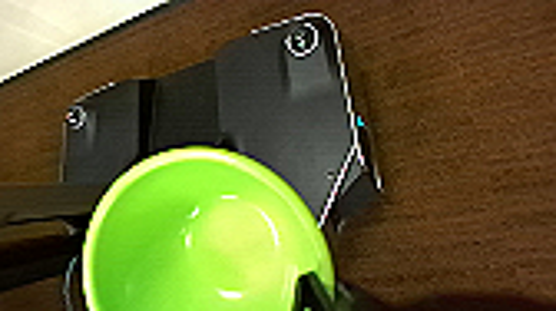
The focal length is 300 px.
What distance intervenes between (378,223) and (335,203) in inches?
11.19

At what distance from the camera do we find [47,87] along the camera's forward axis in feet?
3.592

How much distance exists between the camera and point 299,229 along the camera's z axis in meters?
0.153

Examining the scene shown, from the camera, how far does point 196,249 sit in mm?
179

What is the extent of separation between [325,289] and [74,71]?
1.228 m

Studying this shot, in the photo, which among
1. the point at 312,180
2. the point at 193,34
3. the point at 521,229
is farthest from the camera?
the point at 193,34

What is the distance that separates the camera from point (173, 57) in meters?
0.886

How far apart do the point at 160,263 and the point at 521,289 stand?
0.713m

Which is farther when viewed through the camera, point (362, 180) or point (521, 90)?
point (521, 90)

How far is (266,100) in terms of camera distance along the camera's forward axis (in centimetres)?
50.6

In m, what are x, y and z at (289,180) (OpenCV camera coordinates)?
(0.019, 0.038, 0.460)

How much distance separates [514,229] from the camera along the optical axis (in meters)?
0.596

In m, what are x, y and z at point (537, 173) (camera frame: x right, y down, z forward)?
(0.513, 0.036, 0.589)

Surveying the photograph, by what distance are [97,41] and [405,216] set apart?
112.9cm

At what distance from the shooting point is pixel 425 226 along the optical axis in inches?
25.45

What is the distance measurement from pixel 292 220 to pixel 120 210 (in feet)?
0.296

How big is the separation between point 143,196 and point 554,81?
2.517ft

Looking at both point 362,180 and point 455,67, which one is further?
point 455,67

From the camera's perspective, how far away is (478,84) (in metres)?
0.629

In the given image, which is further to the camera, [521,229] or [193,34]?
[193,34]

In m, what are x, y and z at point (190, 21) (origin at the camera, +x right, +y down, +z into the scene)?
(-0.257, -0.396, 0.881)

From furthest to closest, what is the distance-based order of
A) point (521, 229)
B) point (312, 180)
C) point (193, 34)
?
point (193, 34) > point (521, 229) > point (312, 180)

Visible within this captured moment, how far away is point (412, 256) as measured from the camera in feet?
2.146
